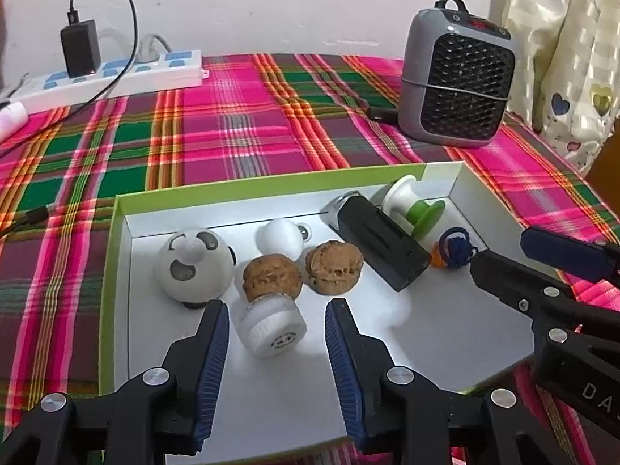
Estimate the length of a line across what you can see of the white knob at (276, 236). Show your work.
Real span ≈ 2.9 cm
Edge pixels: (255, 232), (304, 242)
Span in the image = sqrt((304 - 255)^2 + (242 - 232)^2) = 50 px
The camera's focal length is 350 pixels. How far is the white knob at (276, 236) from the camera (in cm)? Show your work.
Depth = focal length * real span / span in the image = 350 * 2.9 / 50 = 20.3 cm
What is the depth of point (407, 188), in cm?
21.2
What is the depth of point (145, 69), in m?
0.362
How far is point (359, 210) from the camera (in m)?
0.205
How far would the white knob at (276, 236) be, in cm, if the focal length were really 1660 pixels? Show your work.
Depth = focal length * real span / span in the image = 1660 * 2.9 / 50 = 96.3 cm
